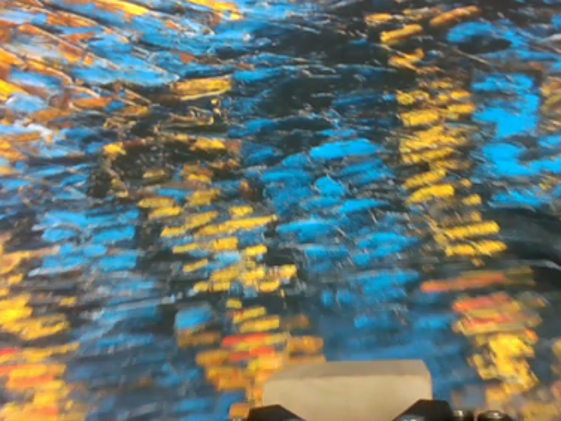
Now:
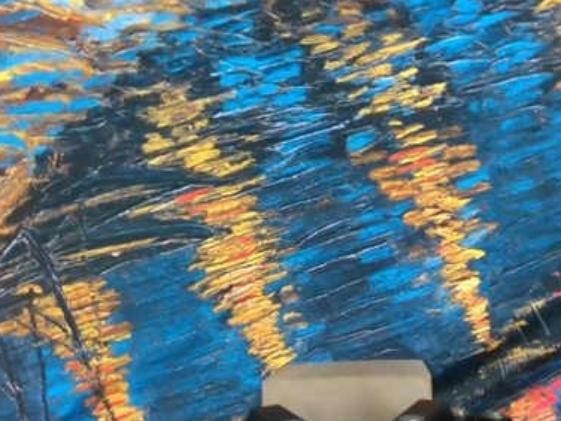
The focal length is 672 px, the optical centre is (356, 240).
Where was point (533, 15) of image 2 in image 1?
[404, 206]
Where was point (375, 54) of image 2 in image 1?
[220, 226]
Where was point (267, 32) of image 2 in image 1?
[103, 189]
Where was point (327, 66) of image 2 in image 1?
[165, 233]
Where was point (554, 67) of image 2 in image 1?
[422, 266]
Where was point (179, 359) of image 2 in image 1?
out of view
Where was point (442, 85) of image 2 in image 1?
[292, 270]
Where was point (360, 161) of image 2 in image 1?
[188, 343]
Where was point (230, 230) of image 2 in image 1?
[32, 401]
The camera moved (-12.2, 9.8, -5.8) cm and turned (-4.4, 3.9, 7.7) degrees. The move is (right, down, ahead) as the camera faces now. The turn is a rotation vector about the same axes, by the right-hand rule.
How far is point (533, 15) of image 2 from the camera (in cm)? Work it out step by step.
In image 1: (404, 206)
Lens distortion: small
Corrected for the turn = (404, 206) rotated by (4.4, -3.9, -7.7) degrees = (350, 151)
Disparity in x = 350 - 533 = -183 px
Pixels from centre = 350 - 356 = -6 px
Depth = (focal length * move right - pixels from centre * move ahead) / disparity = (672 * (-12.2) - (-6) * (-5.8)) / (-183) = (-8198.4 - 34.8) / (-183) = -8233.2 / (-183) = 45.0 cm
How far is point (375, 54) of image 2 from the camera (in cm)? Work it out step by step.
In image 1: (220, 226)
Lens distortion: small
Corrected for the turn = (220, 226) rotated by (4.4, -3.9, -7.7) degrees = (167, 196)
Disparity in x = 167 - 375 = -208 px
Pixels from centre = 167 - 356 = -189 px
Depth = (focal length * move right - pixels from centre * move ahead) / disparity = (672 * (-12.2) - (-189) * (-5.8)) / (-208) = (-8198.4 - 1096.2) / (-208) = -9294.6 / (-208) = 44.7 cm
